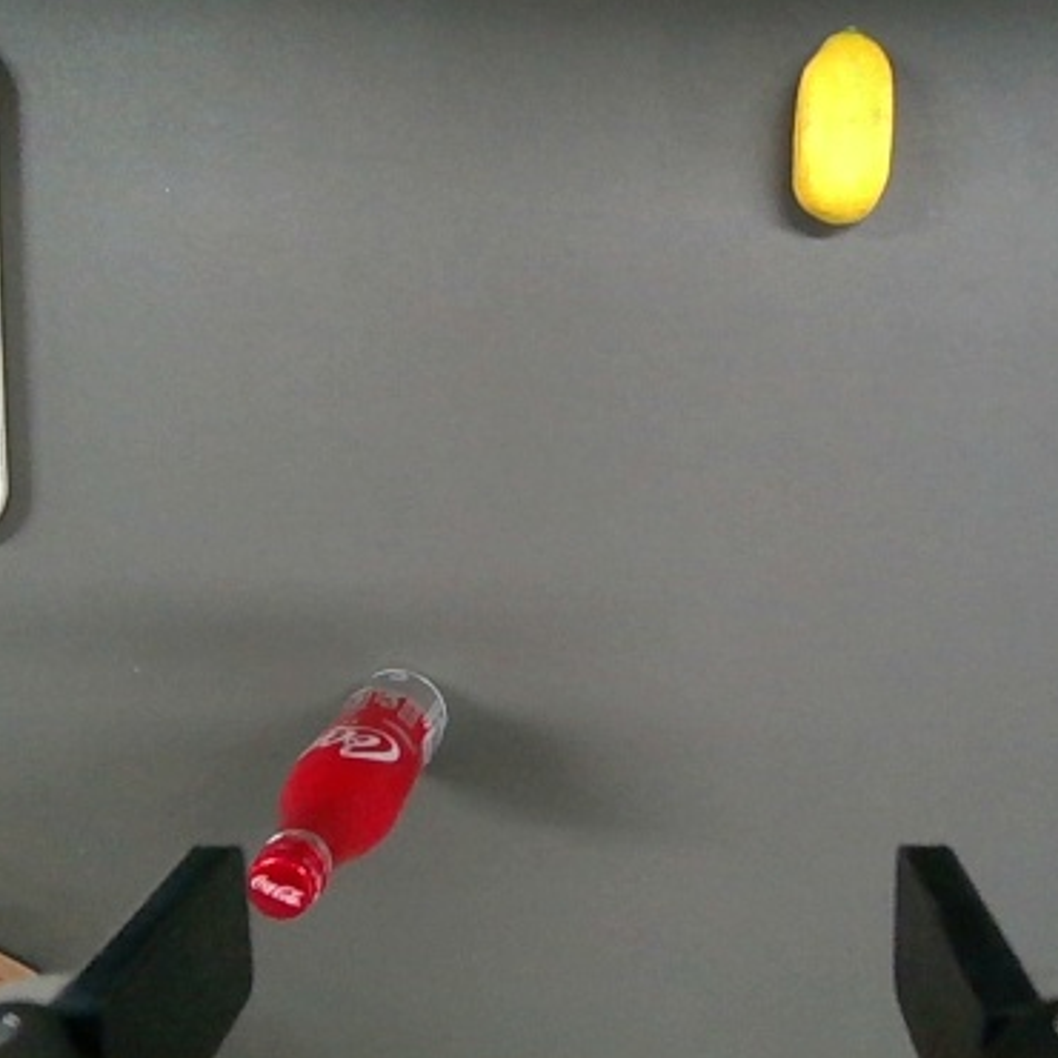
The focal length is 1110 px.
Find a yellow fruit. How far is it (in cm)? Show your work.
Location: (847, 87)
Edge pixels: (837, 224), (849, 30)
Size in the image = sqrt((849 - 837)^2 + (224 - 30)^2) = 194 px
Actual size: about 9.1 cm
Distance = focal length * actual size / size in the image = 1110 * 9.1 / 194 = 52.1 cm
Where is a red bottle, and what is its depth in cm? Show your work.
Location: (344, 796)
Edge pixels: (296, 768), (393, 823)
Size in the image = sqrt((393 - 296)^2 + (823 - 768)^2) = 112 px
Actual size: about 5.0 cm
Distance = focal length * actual size / size in the image = 1110 * 5.0 / 112 = 49.6 cm
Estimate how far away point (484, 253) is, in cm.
56.7
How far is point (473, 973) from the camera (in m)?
0.632
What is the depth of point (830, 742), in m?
0.606
